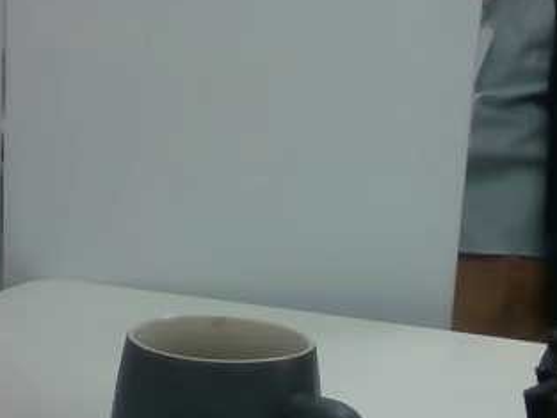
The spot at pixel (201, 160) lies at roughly 93cm from the camera.
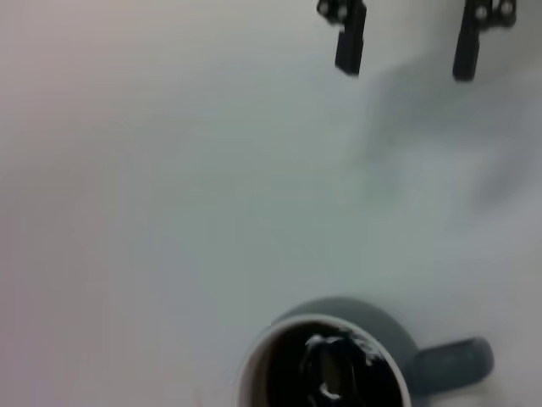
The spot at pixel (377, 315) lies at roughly 30cm from the camera.
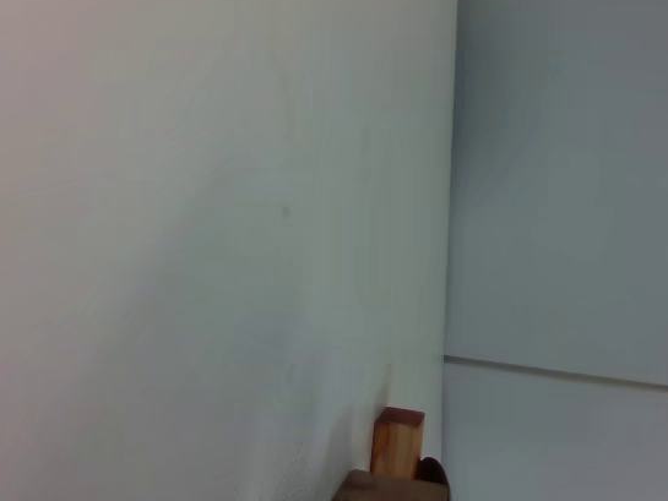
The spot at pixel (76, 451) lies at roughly 8cm from the camera.
